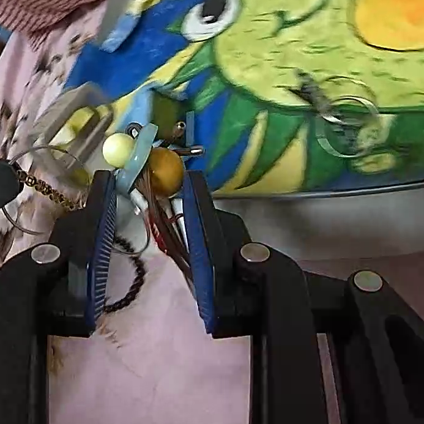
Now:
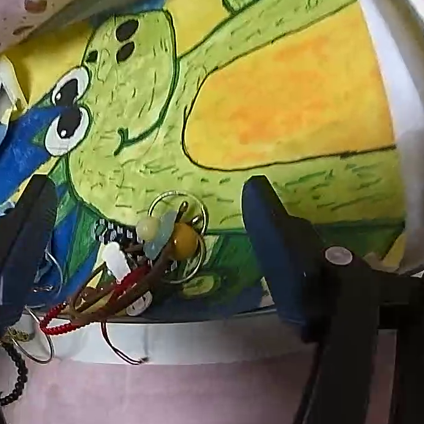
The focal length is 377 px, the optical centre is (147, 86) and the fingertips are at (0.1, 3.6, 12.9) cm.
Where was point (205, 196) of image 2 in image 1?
[379, 75]
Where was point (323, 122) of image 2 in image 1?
out of view
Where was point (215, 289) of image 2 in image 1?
[395, 166]
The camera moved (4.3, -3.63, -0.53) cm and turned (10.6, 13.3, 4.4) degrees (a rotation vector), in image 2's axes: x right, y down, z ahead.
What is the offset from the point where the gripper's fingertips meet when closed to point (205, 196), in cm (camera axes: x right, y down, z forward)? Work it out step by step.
Same point in image 1: (379, 75)
Lens distortion: too large to triangulate
Estimated depth ≈ 18.0 cm
Right of the camera ≈ 2.9 cm
Down from the camera ≈ 5.4 cm
Offset = (right, down, depth) - fingertips = (2.9, 5.4, 18.0) - (0.1, 3.6, 12.9) = (2.8, 1.8, 5.1) cm
Is that point where the fingertips would close? no
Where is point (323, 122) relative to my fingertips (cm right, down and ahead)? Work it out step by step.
Same point in image 1: out of view, so can't triangulate
Estimated depth ≈ 15.7 cm
Right of the camera ≈ 8.0 cm
Down from the camera ≈ 1.6 cm
Offset = (right, down, depth) - fingertips = (8.0, 1.6, 15.7) - (0.1, 3.6, 12.9) = (7.9, -2.0, 2.8) cm
Is that point where the fingertips would close? no
